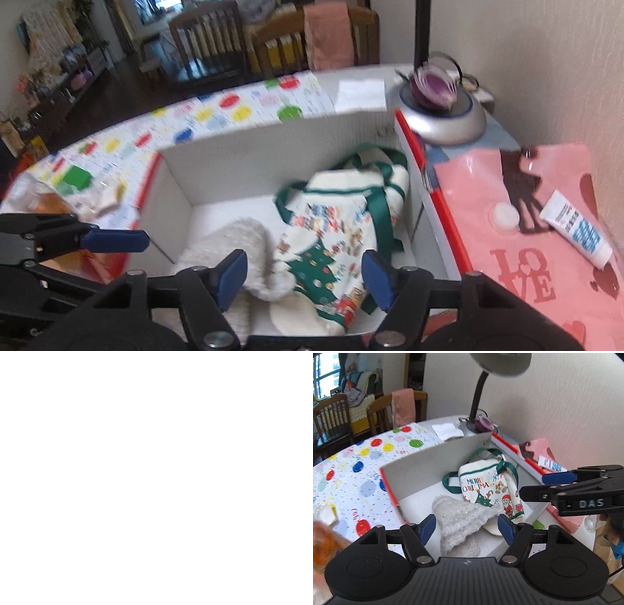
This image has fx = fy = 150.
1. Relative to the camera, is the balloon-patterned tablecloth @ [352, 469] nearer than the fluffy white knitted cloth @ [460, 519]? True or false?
false
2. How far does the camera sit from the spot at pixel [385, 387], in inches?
52.2
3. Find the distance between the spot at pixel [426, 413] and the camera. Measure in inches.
38.2
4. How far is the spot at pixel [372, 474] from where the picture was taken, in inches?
12.8
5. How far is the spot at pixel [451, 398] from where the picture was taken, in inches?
29.6
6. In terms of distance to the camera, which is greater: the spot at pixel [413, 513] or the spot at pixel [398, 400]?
spot at pixel [398, 400]
